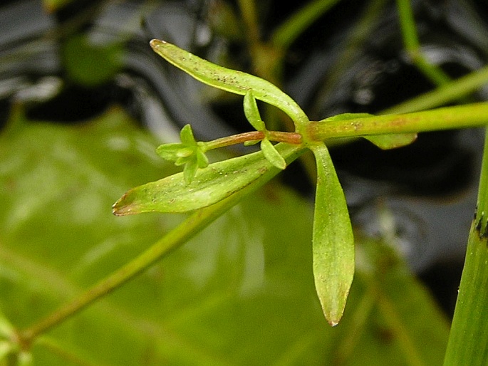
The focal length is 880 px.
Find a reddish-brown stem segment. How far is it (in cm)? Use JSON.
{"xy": [254, 137], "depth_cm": 6.4}
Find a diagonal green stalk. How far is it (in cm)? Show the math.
Position in the image: (149, 255)
Endpoints: (21, 343), (303, 151)
Apparent size = √((303 − 21)² + (343 − 151)²) = 341 px
True size ≈ 2.9 cm
Depth = focal length × true size / apparent size = 880 × 2.9 / 341 = 7.5 cm
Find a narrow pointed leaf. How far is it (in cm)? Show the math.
Position in the image: (201, 185)
Endpoints: (113, 212), (303, 149)
Apparent size = √((303 − 113)² + (212 − 149)²) = 200 px
True size ≈ 1.5 cm
Depth = focal length × true size / apparent size = 880 × 1.5 / 200 = 6.6 cm
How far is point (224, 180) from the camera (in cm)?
6.6
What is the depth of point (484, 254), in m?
0.06
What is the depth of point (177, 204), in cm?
6.6
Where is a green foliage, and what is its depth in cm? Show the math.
Position in the image: (332, 240)
Endpoints: (323, 144), (336, 324)
Apparent size = √((336 − 323)² + (324 − 144)²) = 180 px
True size ≈ 1.4 cm
Depth = focal length × true size / apparent size = 880 × 1.4 / 180 = 6.8 cm
